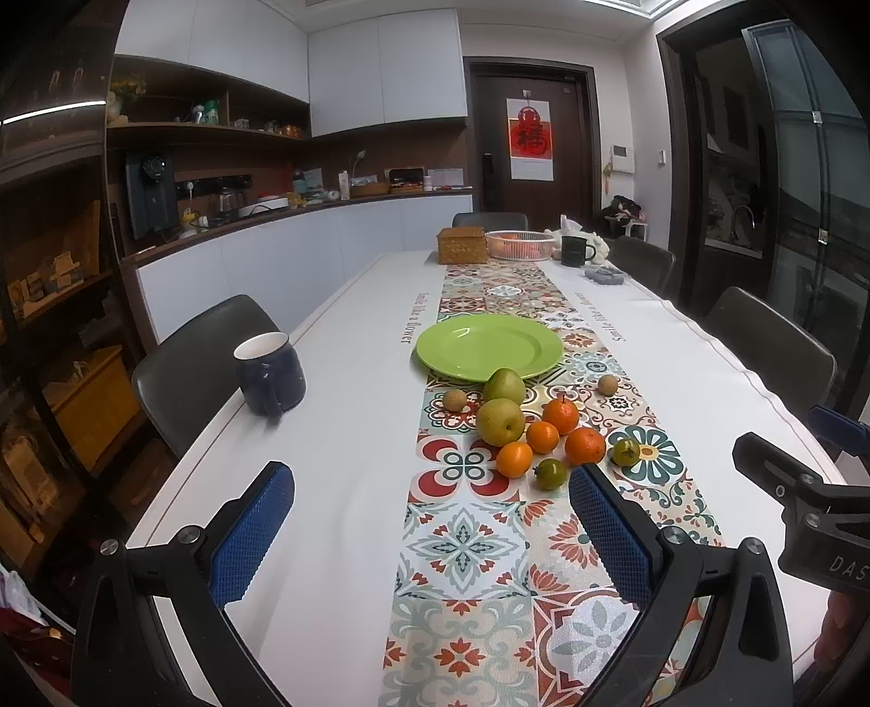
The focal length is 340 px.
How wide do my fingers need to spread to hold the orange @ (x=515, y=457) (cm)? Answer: 3.7 centimetres
